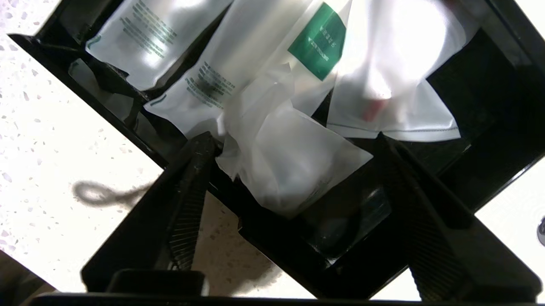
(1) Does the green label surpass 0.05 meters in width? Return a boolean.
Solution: False
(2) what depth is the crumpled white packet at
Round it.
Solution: ~0.13 meters
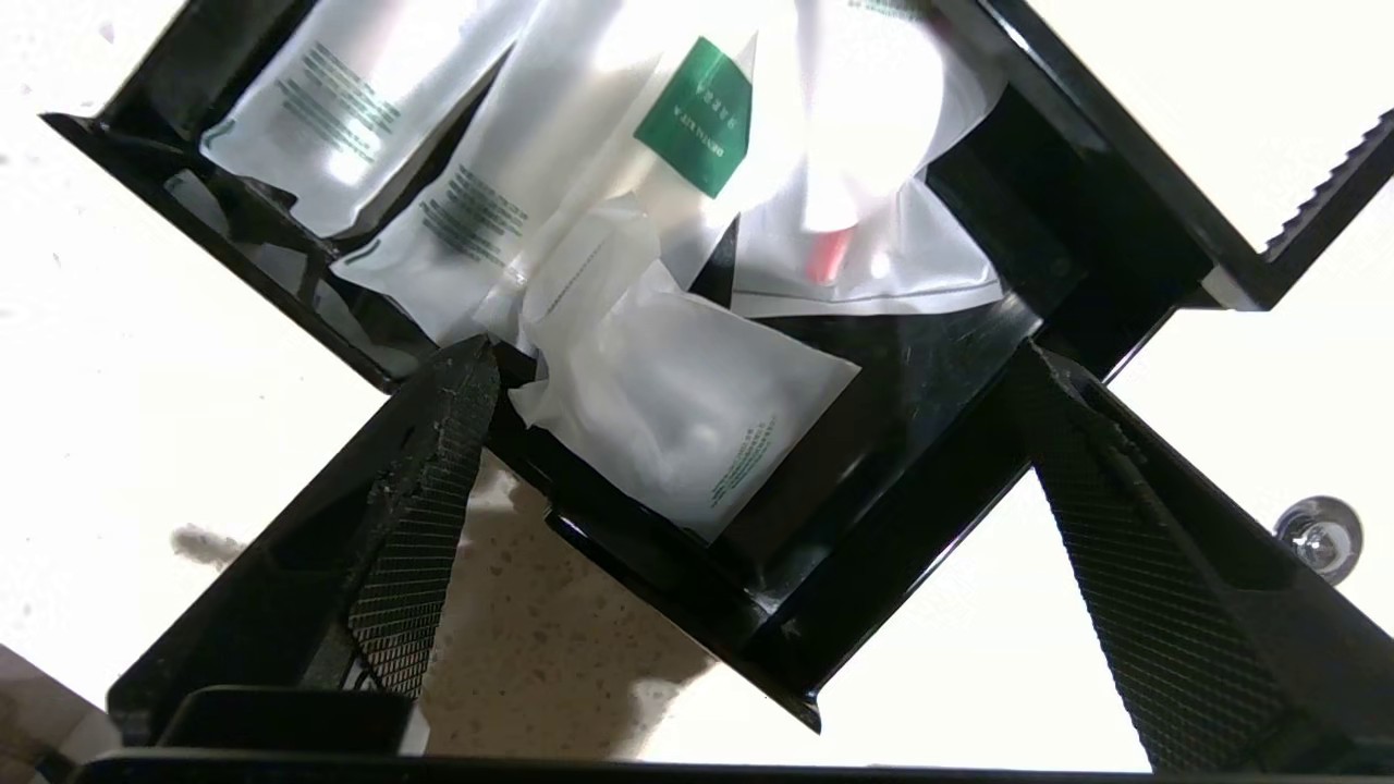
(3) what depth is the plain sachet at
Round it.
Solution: ~0.18 meters
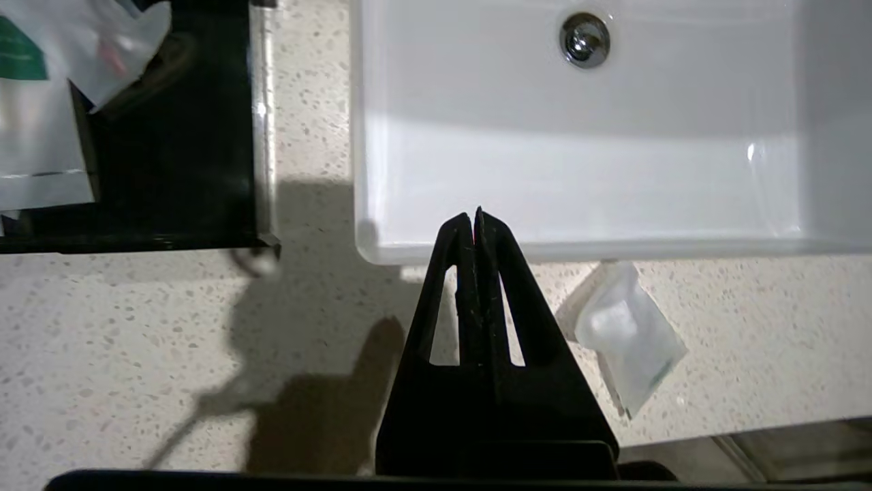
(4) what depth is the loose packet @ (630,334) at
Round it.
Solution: ~0.31 meters
